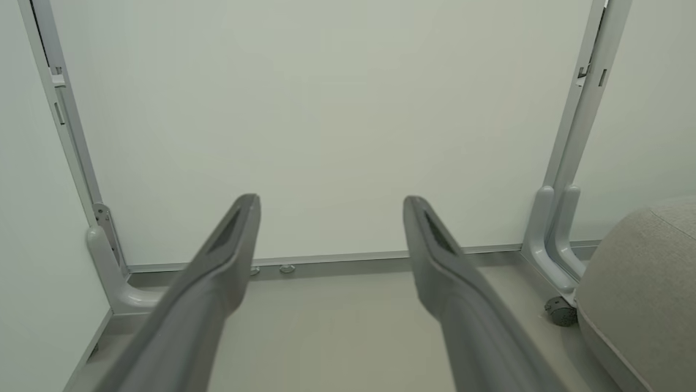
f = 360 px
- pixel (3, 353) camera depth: 15 in
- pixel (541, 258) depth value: 33 in
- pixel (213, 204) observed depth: 28 in
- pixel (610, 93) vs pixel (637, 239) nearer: pixel (637, 239)
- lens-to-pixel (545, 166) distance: 31 in
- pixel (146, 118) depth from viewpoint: 24 in
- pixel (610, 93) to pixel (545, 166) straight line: 7 in
